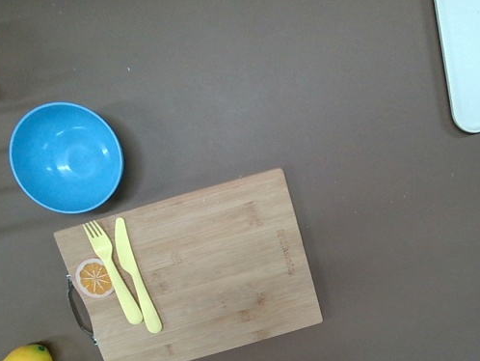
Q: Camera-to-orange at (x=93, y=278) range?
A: 0.526 metres
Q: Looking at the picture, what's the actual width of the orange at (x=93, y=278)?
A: 0.048 metres
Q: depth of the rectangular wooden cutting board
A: 0.534 metres
